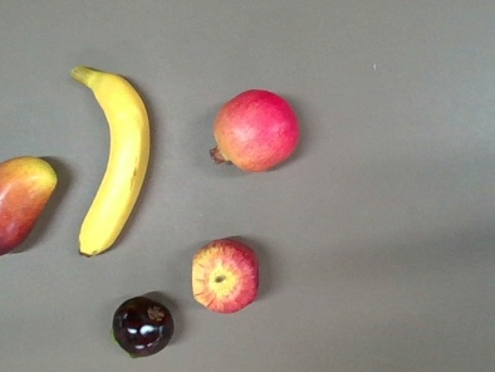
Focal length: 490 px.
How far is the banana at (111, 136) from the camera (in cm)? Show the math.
Actual size ~ 16.3 cm
Endpoints: (109, 73), (116, 239)
Size in the image = sqrt((116 - 109)**2 + (239 - 73)**2) = 166 px
Distance from the camera = focal length * actual size / size in the image = 490 * 16.3 / 166 = 48.1 cm
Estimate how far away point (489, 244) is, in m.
0.503
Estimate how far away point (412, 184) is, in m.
0.499
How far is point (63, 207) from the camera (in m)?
0.515
